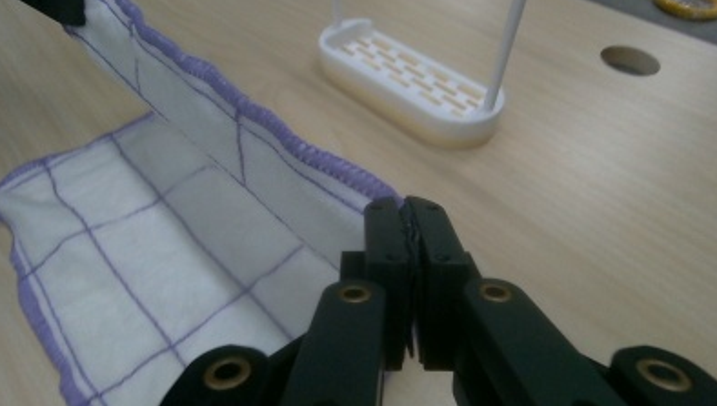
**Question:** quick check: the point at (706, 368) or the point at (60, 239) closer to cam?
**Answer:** The point at (706, 368).

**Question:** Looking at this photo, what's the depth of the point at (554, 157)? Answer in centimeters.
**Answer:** 27.5 cm.

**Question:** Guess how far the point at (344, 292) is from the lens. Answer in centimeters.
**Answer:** 7.1 cm.

